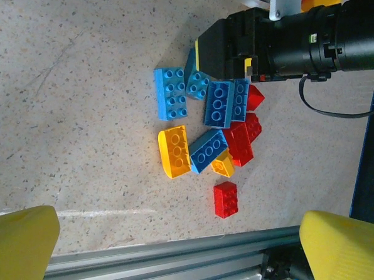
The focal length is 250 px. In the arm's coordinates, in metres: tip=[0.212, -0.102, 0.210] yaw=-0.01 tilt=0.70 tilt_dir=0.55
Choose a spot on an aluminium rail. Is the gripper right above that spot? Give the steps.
Aluminium rail: at (161, 262)
Spot straight below the gripper: (67, 142)
Gap right in the image ~ 0.117 m
Gap up in the image ~ -0.187 m
Image right, in the arm's axes = (cos(yaw), sin(yaw)) = (cos(-0.01), sin(-0.01)) = (1.000, -0.010)
Image up, in the arm's axes = (-sin(yaw), cos(yaw)) = (0.010, 1.000)
Move = gap right * image right + gap up * image up = 0.117 * (1.000, -0.010) + (-0.187) * (0.010, 1.000) = (0.115, -0.188) m
Target = tip + move = (0.212, -0.102) + (0.115, -0.188) = (0.327, -0.290) m
Length of the move = sqrt(0.115**2 + (-0.188)**2) = 0.220 m
Lined up (within 0.02 m)? 0.220 >= 0.02, so no
